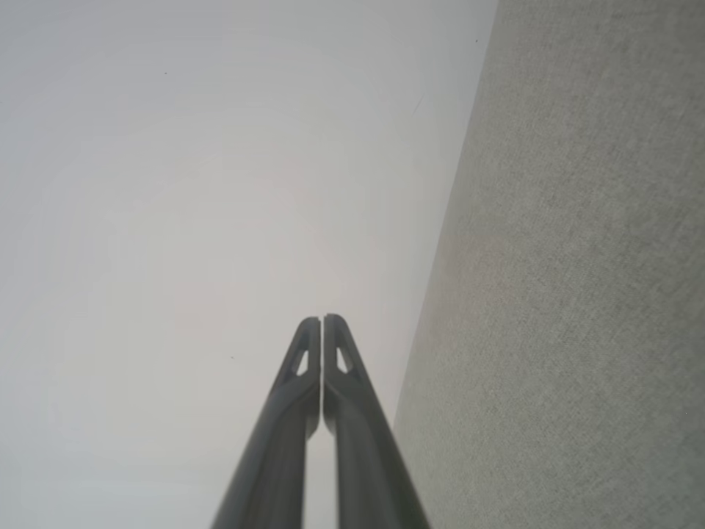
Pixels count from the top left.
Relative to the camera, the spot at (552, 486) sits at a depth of 21.0 centimeters.
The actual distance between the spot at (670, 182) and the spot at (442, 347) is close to 27.2 centimeters.
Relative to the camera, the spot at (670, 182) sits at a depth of 14.7 centimeters.
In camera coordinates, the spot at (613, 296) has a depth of 17.3 centimeters.
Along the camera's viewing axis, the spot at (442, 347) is 39.0 centimeters out.
